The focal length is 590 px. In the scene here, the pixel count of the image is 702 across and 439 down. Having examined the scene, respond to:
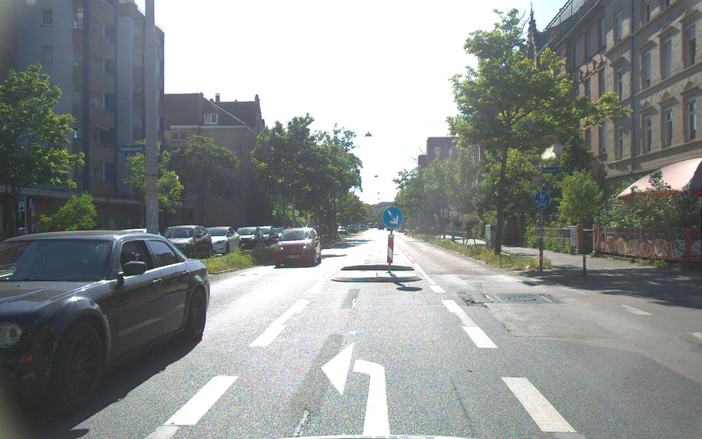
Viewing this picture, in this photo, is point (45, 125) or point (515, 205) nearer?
point (45, 125)

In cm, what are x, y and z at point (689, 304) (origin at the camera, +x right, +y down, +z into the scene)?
(607, 154, 1078)

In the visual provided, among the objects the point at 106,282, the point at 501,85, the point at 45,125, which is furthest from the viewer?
the point at 45,125

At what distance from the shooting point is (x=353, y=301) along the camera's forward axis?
457 inches

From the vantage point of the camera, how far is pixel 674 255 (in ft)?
63.2

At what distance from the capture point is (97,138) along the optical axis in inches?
1952

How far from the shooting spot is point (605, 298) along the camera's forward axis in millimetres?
11680

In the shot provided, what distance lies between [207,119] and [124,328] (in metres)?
70.7

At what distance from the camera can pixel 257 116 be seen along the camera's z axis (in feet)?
257

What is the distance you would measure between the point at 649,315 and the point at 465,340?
3.77 metres

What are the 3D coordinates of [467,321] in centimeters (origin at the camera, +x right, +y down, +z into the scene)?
(174, 157, 924)

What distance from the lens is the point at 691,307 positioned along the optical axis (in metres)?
10.4

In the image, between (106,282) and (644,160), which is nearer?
(106,282)

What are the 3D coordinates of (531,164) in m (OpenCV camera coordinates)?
(14.28, -3.98, 48.33)

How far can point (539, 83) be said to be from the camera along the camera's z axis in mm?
25931

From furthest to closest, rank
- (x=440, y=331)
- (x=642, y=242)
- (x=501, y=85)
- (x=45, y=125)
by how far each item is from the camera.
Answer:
(x=45, y=125), (x=501, y=85), (x=642, y=242), (x=440, y=331)

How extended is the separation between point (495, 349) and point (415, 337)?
3.74 feet

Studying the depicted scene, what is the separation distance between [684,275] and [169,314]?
49.2 ft

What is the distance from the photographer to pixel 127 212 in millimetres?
54719

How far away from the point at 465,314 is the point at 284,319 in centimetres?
298

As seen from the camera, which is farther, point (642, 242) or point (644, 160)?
point (644, 160)

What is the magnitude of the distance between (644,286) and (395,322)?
821 centimetres

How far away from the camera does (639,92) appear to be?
35019 mm
